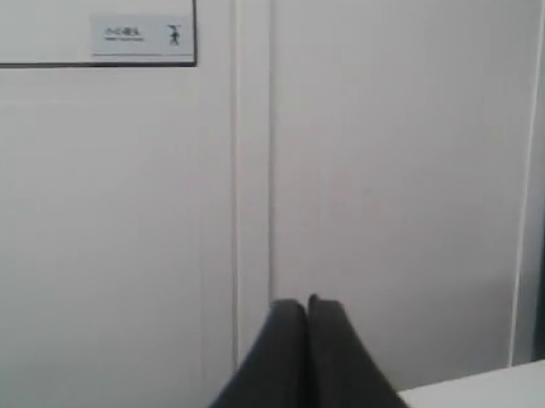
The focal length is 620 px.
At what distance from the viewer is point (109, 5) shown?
892 millimetres

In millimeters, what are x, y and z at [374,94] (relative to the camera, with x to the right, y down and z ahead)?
(169, -182, 1023)

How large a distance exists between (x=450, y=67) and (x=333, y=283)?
41.9 cm

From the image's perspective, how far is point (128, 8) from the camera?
898 mm

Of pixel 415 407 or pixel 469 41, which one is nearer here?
pixel 415 407

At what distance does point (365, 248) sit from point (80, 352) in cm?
49.0

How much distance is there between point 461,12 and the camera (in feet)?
3.373

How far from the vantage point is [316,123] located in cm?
100.8

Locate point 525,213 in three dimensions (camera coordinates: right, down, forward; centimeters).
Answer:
(46.9, 1.8, 114.4)

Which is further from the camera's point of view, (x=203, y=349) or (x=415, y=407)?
(x=203, y=349)

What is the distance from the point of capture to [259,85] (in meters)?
0.972

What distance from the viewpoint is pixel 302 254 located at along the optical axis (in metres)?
1.048

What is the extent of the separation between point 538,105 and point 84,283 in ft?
2.721

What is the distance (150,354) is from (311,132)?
17.45 inches

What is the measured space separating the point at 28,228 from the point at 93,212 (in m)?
0.093

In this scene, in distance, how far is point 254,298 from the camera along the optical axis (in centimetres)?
104.6

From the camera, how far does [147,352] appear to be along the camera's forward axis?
1.030m

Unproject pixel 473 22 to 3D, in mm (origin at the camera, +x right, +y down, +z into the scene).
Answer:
(340, -308, 1037)

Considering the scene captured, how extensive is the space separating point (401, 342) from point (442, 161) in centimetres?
33.4

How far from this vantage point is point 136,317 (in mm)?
1012
